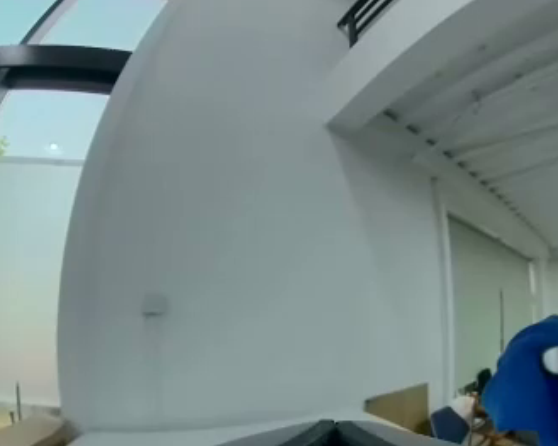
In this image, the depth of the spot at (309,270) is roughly 129.2 cm.
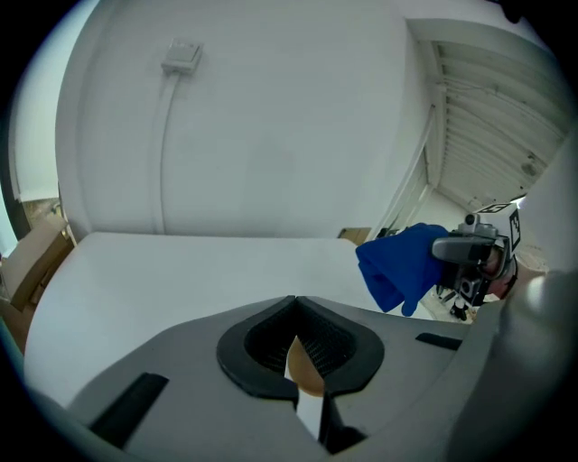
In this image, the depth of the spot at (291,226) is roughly 71.5 cm.
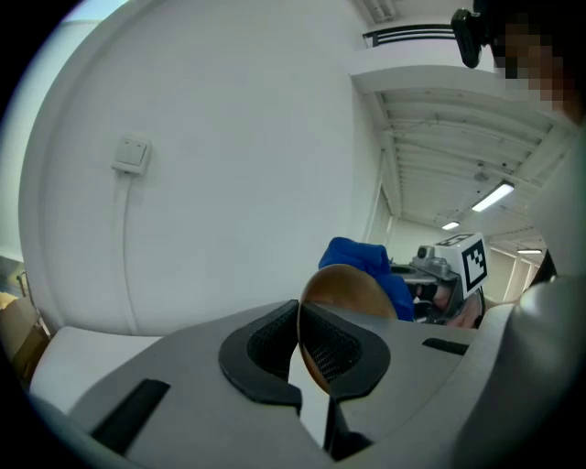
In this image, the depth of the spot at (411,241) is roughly 386.8 cm.
